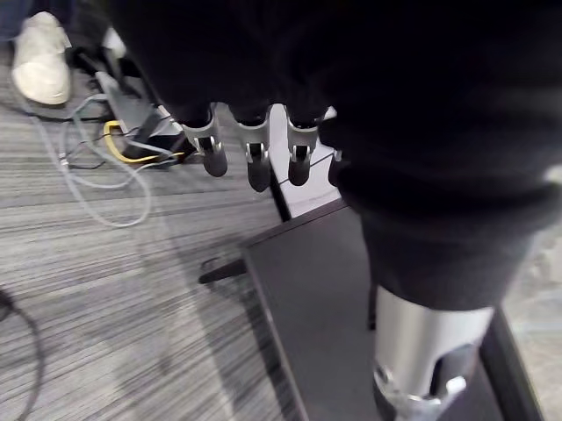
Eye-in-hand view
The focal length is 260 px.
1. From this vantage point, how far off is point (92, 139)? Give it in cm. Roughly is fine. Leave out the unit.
63
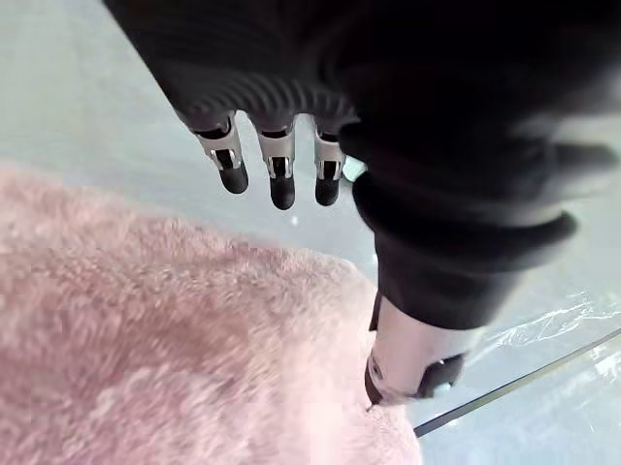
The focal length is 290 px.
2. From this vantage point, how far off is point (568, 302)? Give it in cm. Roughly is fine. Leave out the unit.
31
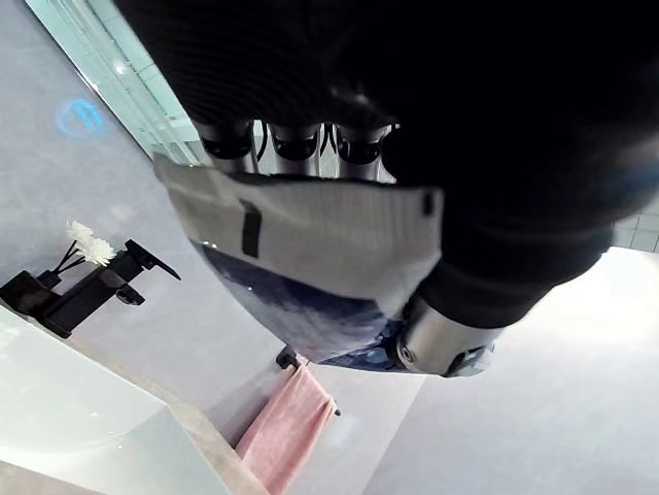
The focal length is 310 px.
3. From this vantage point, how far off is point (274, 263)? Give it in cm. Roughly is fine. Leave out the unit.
8
